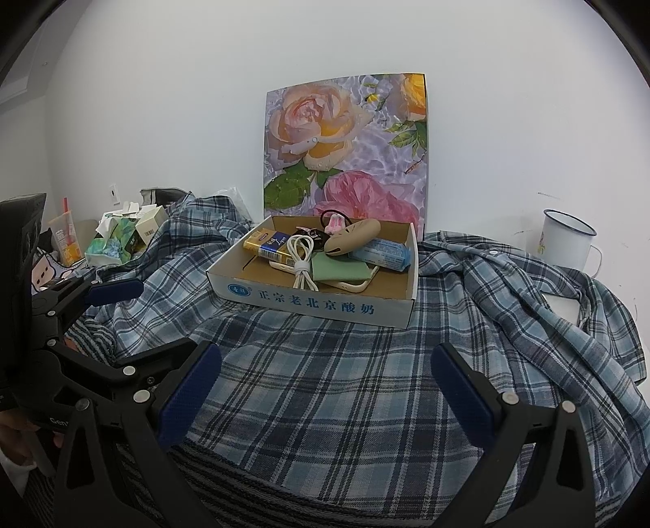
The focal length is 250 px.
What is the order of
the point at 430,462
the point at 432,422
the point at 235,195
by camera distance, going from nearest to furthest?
the point at 430,462, the point at 432,422, the point at 235,195

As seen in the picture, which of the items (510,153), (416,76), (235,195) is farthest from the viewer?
(235,195)

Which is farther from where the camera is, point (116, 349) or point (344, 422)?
point (116, 349)

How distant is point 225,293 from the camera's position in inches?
11.56

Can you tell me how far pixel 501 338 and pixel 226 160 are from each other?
60.6cm

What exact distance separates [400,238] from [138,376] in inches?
14.62

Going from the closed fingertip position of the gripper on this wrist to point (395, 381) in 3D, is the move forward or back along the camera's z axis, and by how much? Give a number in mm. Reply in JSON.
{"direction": "forward", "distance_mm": 63}

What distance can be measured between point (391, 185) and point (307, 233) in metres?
0.152

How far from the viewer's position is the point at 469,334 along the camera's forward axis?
0.223 m

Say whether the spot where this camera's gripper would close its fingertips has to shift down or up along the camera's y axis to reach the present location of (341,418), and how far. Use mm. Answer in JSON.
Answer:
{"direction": "down", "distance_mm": 76}

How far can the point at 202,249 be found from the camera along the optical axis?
385 mm

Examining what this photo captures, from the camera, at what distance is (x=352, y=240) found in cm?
29.6

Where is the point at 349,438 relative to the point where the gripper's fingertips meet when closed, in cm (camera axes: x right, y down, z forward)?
(1.7, 8.5, 2.4)

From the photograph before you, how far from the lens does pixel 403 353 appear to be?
0.712ft

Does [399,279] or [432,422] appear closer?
[432,422]

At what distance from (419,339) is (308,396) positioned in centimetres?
12.2

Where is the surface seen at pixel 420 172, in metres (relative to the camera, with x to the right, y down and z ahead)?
(0.147, -0.151, 0.341)

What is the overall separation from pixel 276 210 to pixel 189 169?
325 mm

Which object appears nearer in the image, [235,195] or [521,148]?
[521,148]

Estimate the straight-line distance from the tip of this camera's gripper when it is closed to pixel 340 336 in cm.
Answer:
11.9

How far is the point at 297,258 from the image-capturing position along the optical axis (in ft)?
1.027

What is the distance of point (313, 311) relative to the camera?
0.262 m

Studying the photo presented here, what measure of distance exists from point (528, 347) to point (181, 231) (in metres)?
0.549

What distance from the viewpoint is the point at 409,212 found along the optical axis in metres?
0.366

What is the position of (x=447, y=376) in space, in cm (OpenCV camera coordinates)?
(4.9, 4.2, 8.5)

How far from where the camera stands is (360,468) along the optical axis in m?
0.131

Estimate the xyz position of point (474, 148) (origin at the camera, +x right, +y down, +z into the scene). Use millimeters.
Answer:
(260, -214, 338)
